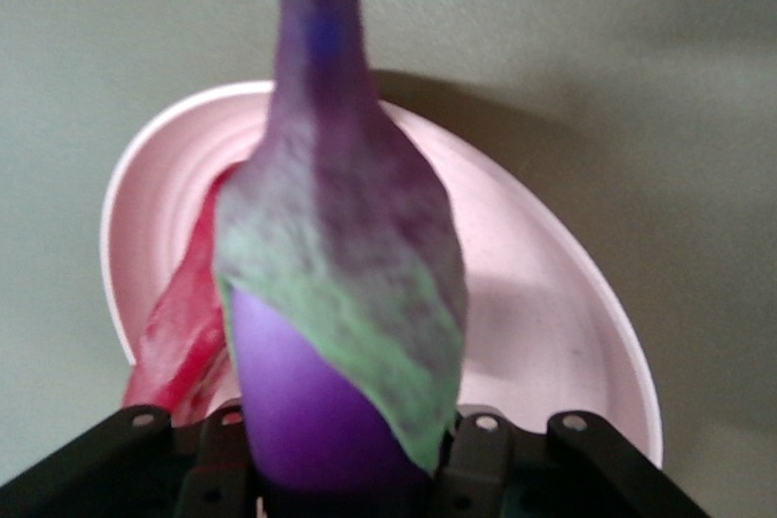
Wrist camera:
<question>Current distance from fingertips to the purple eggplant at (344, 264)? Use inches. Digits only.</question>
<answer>3.8</answer>
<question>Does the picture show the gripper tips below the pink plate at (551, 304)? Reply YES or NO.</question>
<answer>YES</answer>
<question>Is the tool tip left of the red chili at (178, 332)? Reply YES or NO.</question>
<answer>NO</answer>
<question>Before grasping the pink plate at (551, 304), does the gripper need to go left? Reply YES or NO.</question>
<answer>NO</answer>
